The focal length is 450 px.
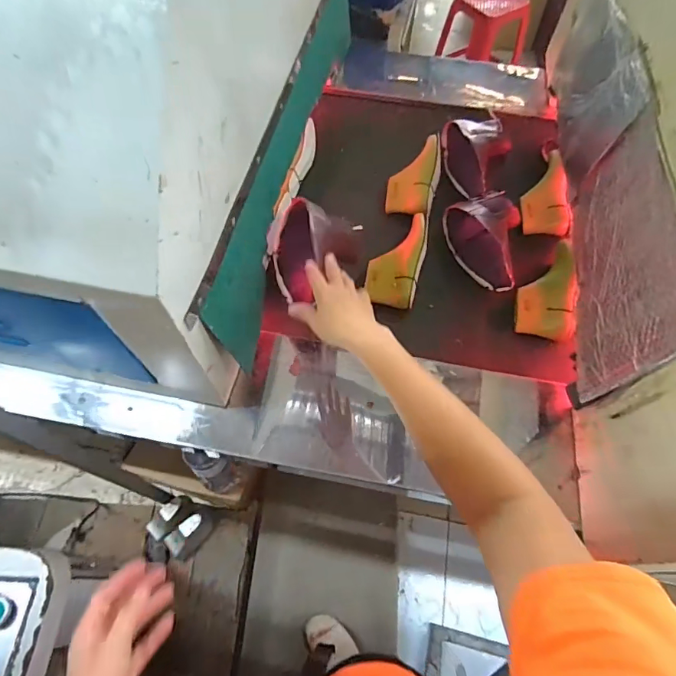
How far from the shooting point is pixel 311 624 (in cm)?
120.9

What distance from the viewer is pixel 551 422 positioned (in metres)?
0.824

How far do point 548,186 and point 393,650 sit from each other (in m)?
1.222

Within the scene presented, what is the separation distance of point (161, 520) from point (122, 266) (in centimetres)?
99.4

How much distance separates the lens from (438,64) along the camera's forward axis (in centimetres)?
145.9

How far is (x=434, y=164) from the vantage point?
3.322ft

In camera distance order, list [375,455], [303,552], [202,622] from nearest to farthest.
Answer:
[202,622] < [303,552] < [375,455]

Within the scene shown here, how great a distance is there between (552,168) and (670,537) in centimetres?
78.7

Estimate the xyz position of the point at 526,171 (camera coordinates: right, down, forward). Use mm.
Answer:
(502, -445, 1176)

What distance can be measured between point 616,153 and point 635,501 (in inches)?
21.65

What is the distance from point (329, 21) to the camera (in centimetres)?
96.3

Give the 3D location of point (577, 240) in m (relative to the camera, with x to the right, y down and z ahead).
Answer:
(0.437, -0.180, 0.811)

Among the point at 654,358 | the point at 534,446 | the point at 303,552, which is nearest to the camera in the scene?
the point at 654,358

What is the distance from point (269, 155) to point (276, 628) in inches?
46.58

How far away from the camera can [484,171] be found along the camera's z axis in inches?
39.44

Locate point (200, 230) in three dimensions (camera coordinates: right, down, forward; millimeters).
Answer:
(-162, -129, 524)

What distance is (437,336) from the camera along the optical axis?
0.885m

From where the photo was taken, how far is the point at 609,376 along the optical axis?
2.134 feet

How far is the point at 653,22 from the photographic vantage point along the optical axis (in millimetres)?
707

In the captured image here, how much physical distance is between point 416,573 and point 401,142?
1.190 metres

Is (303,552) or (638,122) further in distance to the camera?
(303,552)

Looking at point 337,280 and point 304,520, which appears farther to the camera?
point 304,520
